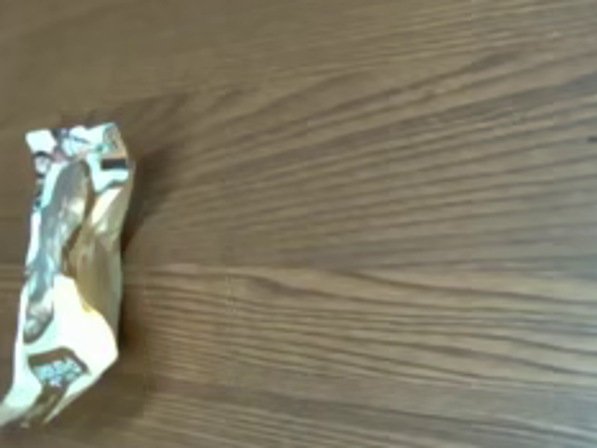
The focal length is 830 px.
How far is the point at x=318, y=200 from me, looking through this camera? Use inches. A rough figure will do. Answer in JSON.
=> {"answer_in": 19}
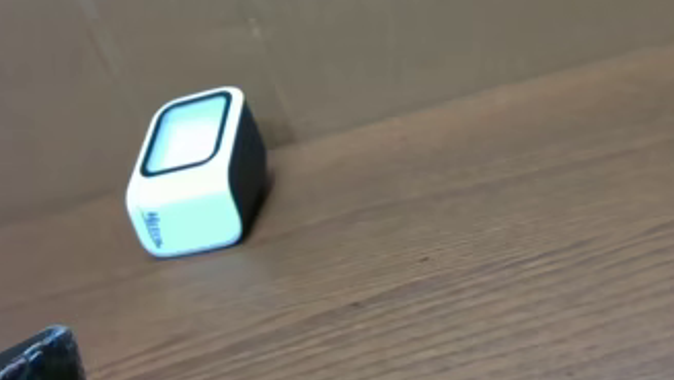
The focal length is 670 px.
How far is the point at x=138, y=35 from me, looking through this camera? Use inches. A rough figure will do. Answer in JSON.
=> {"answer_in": 25}
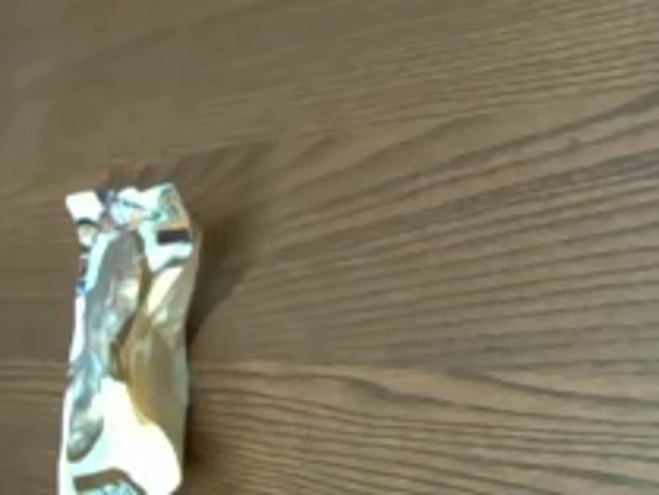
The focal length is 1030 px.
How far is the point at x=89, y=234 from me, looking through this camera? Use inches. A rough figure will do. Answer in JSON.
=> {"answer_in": 24}
